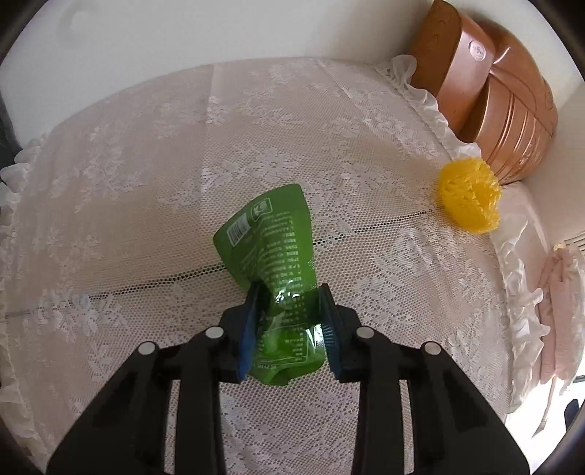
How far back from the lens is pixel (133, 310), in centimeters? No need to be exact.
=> Roughly 12 centimeters from the viewpoint.
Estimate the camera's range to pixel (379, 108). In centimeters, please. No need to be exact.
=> 23 centimeters.
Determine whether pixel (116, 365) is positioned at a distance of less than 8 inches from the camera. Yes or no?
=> yes
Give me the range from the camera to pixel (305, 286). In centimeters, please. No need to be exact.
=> 11 centimeters from the camera.
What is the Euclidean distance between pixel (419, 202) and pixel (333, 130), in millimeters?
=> Straight line: 106 millimeters.
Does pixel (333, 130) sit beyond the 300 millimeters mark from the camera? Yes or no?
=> no
